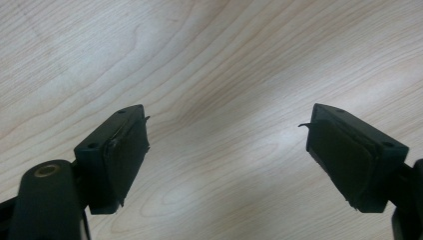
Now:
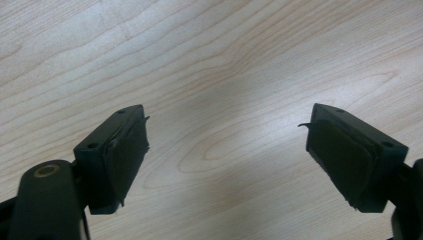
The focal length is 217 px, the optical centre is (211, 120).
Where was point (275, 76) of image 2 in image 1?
[220, 125]
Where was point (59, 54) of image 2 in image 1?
[29, 120]
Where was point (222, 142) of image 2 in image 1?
[178, 188]
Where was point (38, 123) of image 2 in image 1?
[15, 180]
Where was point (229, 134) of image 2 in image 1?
[184, 180]
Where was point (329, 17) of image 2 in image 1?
[264, 69]
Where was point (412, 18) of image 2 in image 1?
[341, 65]
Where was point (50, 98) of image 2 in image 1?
[24, 158]
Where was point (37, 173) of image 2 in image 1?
on the gripper
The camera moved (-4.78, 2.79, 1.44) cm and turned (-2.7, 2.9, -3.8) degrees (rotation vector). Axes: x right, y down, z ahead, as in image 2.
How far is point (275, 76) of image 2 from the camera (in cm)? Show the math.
Match in image 1: (220, 125)
Lens distortion: small
Corrected for the turn = (220, 125) rotated by (2.7, -2.9, 3.8) degrees = (209, 115)
Shift in x = 209 - 275 = -66 px
Pixels from centre = 209 - 211 = -2 px
Depth = (focal length * move right - pixels from centre * move ahead) / shift = (217 * (-4.78) - (-2) * 1.44) / (-66) = (-1037.26 - (-2.88)) / (-66) = -1034.38 / (-66) = 15.7 cm
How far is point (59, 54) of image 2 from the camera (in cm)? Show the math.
Match in image 1: (29, 120)
Lens distortion: small
Corrected for the turn = (29, 120) rotated by (2.7, -2.9, 3.8) degrees = (10, 97)
Shift in x = 10 - 59 = -49 px
Pixels from centre = 10 - 211 = -201 px
Depth = (focal length * move right - pixels from centre * move ahead) / shift = (217 * (-4.78) - (-201) * 1.44) / (-49) = (-1037.26 - (-289.44)) / (-49) = -747.82 / (-49) = 15.3 cm
